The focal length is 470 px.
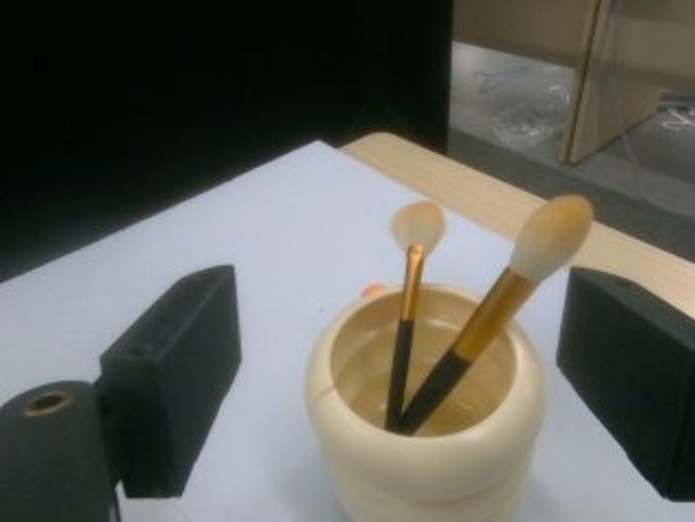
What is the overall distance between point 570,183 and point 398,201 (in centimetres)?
129.4

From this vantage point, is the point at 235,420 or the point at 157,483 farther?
the point at 235,420

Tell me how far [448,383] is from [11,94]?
77.5 centimetres

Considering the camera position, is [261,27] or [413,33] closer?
[261,27]

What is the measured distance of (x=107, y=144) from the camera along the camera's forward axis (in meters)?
0.815

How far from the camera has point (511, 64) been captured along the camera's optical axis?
225.4cm

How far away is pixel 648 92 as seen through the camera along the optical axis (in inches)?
65.98

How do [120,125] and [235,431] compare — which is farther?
[120,125]

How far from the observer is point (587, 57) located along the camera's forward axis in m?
1.365

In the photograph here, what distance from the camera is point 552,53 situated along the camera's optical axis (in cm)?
145.8

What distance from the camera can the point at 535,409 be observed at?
182 millimetres

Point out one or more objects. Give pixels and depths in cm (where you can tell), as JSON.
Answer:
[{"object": "holder", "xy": [426, 418]}, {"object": "thicker brush", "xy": [498, 307], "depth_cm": 19.6}, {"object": "thinner brush", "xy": [409, 305], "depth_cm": 22.4}]

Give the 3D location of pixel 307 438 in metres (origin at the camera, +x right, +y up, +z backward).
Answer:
(-0.024, -0.107, -0.284)

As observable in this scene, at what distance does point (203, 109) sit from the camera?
2.983 feet

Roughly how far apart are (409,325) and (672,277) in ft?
0.894

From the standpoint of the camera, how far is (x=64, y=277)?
43.1 cm

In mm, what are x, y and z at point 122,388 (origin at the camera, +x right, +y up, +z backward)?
(-31, -18, -66)

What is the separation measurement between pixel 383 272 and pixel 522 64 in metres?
2.223
